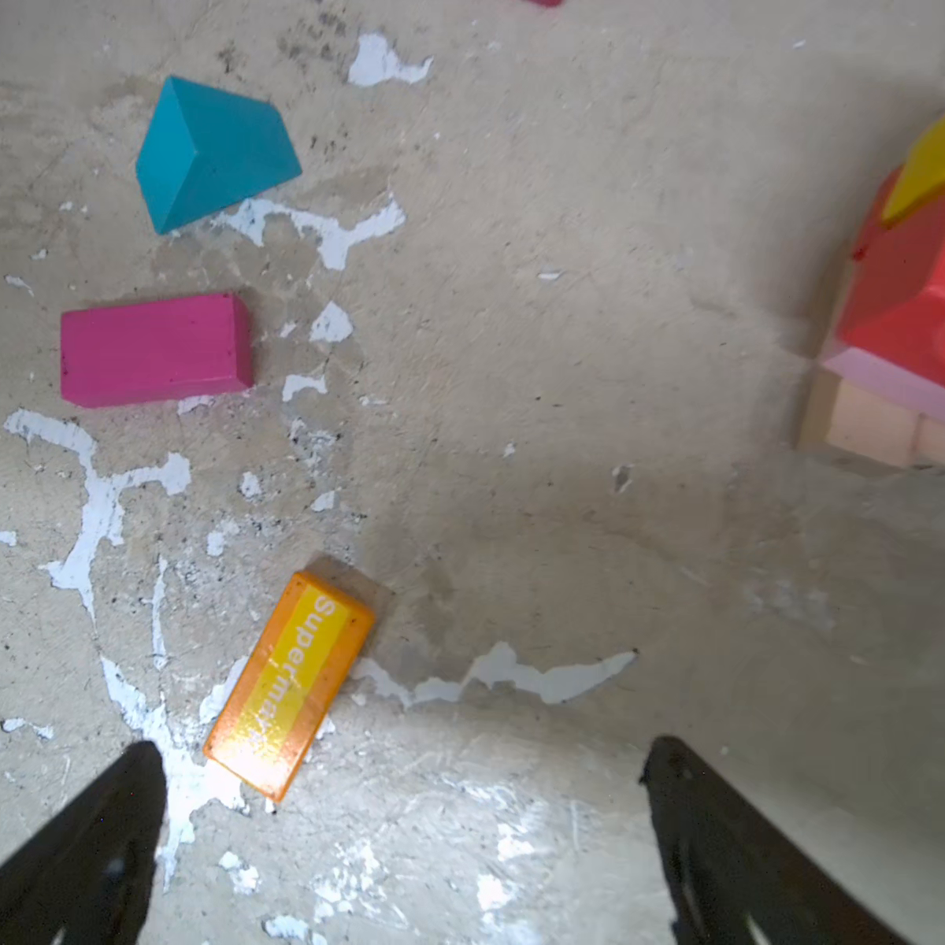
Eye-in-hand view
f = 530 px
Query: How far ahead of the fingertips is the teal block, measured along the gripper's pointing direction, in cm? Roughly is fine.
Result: 14 cm.
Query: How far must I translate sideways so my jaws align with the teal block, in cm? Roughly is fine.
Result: Left: 6 cm.
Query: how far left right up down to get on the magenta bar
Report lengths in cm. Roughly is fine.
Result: Left: 8 cm / up: 4 cm.
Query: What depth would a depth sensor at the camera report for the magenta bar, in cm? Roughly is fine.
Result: 18 cm.
